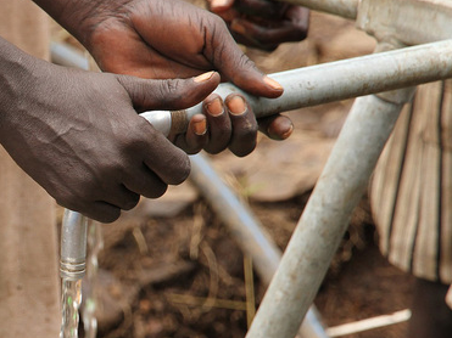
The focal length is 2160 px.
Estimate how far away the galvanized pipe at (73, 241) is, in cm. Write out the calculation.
Opposite edges: (74, 211), (72, 281)
Real size ≈ 5.6 cm
Size in the image = √((74 - 72)² + (281 - 211)²) = 70 px
Distance from the camera = focal length × real size / size in the image = 2160 × 5.6 / 70 = 172.8 cm
